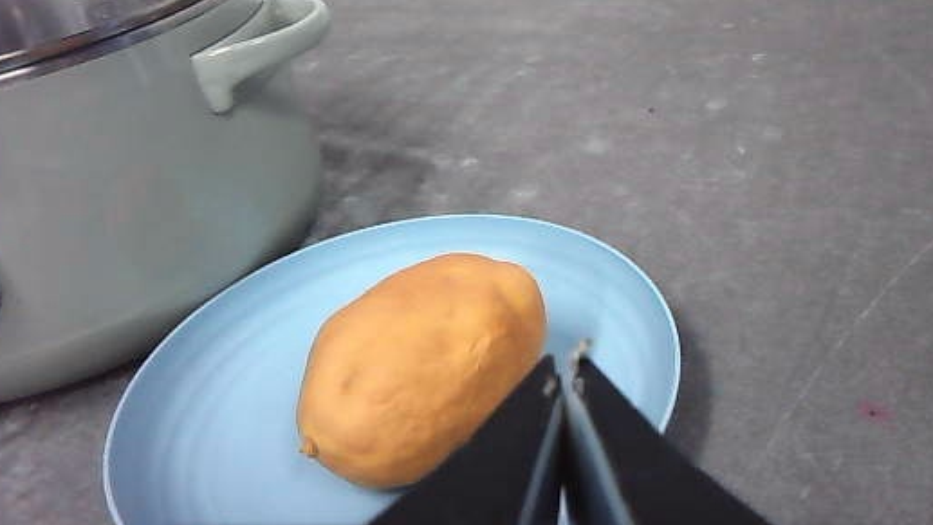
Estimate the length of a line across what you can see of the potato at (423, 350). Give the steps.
Physical size: about 8.8 cm
Edge pixels: (322, 463), (503, 262)
Size in the image = sqrt((503 - 322)^2 + (463 - 262)^2) = 270 px
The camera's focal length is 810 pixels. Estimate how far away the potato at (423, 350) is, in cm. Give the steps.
Depth = focal length * physical size / size in the image = 810 * 8.8 / 270 = 26.4 cm
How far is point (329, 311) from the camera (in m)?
0.35
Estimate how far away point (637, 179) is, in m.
0.44
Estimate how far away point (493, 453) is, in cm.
9.5
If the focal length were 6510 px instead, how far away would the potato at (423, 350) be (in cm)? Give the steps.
Depth = focal length * physical size / size in the image = 6510 * 8.8 / 270 = 212.2 cm
